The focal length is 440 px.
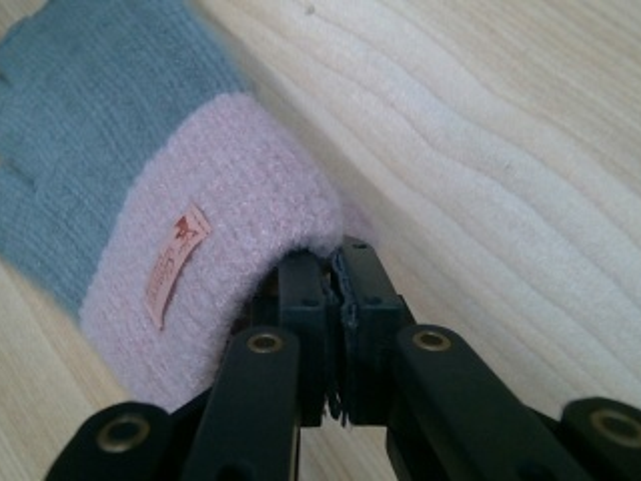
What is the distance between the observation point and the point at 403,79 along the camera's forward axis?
0.15m

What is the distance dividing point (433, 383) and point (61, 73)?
0.17 metres

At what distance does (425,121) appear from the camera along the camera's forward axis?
15.1 cm

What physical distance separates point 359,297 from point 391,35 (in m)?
0.12

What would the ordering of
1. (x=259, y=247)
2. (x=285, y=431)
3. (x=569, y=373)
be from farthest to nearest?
(x=569, y=373) → (x=259, y=247) → (x=285, y=431)

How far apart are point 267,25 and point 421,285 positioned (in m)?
0.11

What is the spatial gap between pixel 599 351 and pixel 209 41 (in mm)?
156

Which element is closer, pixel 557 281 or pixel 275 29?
pixel 557 281

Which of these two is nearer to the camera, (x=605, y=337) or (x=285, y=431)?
(x=285, y=431)

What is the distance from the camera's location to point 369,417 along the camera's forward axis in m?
0.08

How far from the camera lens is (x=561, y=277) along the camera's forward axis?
5.41 inches

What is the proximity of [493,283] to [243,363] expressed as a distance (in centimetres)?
9.9

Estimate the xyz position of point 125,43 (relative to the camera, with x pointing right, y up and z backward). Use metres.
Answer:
(-0.069, 0.070, -0.148)

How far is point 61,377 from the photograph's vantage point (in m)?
0.14

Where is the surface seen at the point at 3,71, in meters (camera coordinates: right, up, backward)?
(-0.121, 0.065, -0.155)

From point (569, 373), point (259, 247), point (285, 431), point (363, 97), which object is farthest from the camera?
point (363, 97)

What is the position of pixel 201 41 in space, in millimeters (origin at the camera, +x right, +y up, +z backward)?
(-41, 68, -145)

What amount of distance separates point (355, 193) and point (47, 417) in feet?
0.43

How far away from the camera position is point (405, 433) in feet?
0.24

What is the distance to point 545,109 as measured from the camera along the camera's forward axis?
0.15 m

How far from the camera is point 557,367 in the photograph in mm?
133

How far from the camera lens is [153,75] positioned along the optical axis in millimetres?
144

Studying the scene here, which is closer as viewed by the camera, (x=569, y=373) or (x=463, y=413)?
(x=463, y=413)
